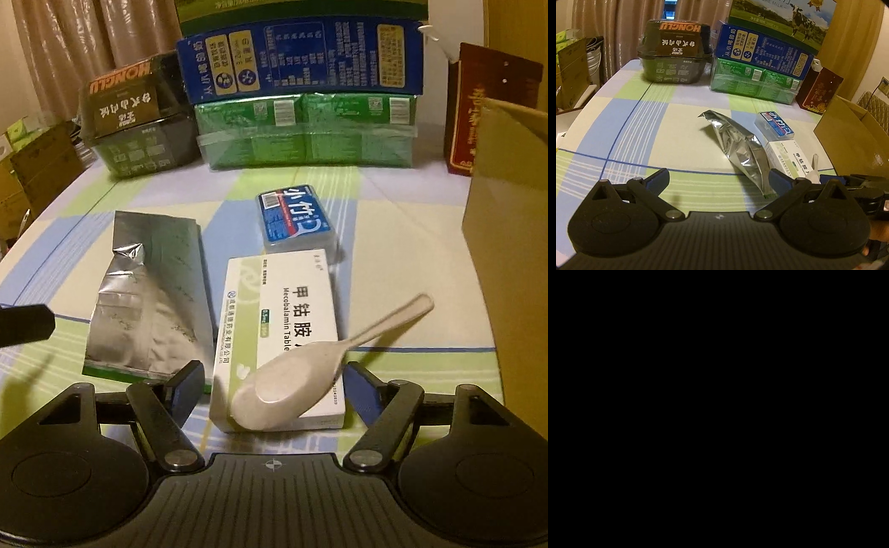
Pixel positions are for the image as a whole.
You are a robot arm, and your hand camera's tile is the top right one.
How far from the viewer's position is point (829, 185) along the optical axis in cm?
7.4

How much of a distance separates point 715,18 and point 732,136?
1.280 m

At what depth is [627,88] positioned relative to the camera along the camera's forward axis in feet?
1.126

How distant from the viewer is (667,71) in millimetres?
365

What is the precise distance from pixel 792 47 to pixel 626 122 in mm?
436

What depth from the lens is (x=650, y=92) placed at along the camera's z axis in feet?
1.161

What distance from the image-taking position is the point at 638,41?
1053 mm

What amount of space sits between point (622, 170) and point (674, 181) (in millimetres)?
84

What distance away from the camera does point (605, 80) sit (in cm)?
113.7

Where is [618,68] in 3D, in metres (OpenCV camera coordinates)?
(-0.942, -0.602, 1.128)

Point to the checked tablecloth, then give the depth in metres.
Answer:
(639, 128), 0.262 metres

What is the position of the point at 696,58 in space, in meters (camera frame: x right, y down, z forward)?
(-0.057, -0.186, 0.354)

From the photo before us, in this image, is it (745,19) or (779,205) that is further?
(745,19)

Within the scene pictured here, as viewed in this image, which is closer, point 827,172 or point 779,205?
point 779,205

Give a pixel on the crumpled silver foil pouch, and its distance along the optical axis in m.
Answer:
(739, 145), 0.222 m

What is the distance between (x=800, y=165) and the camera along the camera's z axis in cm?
24.9

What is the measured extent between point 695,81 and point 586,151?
335 millimetres

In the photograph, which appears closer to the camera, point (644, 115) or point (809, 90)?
point (644, 115)

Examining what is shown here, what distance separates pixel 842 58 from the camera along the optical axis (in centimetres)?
54.3
